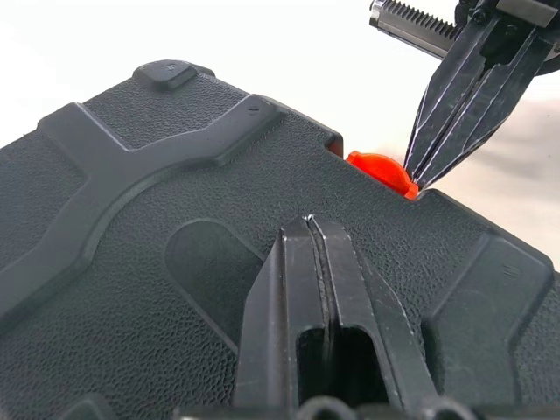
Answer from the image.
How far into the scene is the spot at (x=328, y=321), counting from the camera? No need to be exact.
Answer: 6 centimetres.
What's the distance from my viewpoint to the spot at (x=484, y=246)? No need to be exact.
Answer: 10 centimetres.
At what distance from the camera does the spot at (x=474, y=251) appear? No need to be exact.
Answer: 10 centimetres.
